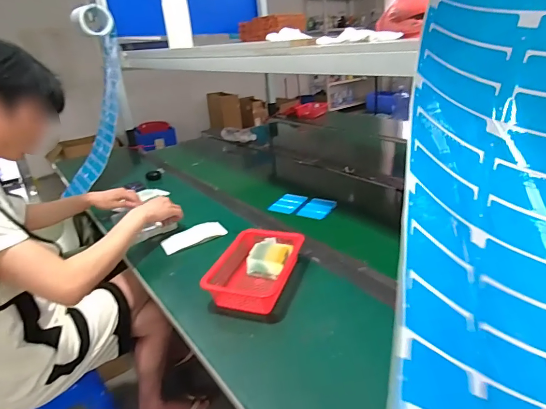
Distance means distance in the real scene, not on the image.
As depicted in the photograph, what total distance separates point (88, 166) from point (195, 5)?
128.4cm

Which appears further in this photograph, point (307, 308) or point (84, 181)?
point (84, 181)

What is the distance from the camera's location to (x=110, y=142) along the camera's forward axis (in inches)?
55.38

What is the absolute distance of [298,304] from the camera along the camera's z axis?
739mm

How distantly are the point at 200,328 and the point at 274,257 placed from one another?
218mm

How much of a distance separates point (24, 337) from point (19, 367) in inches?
2.48

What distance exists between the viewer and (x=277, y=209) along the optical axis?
3.765 feet

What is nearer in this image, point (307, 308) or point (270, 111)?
point (307, 308)

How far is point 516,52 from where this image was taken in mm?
360

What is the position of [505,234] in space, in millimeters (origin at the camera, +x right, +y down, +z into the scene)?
(212, 27, 332)

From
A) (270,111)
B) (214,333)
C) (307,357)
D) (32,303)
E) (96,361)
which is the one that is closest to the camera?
(307,357)

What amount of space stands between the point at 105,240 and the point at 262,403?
0.507m

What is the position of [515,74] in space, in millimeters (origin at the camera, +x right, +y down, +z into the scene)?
(245, -132, 360)

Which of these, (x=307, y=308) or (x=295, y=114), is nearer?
(x=307, y=308)

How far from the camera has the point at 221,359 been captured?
637 millimetres

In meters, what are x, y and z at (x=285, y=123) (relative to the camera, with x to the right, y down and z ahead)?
(0.096, -0.594, 2.673)

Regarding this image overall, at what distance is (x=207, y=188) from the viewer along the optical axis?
1343 mm

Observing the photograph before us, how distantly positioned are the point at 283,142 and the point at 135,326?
1.910 metres

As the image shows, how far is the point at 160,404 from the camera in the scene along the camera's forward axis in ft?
4.381

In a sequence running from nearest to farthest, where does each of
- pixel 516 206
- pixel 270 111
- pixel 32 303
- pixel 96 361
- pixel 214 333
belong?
pixel 516 206, pixel 214 333, pixel 32 303, pixel 96 361, pixel 270 111

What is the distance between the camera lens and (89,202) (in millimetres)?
1169

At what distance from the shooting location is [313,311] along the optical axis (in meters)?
0.712

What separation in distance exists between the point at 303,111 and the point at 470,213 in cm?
236.8
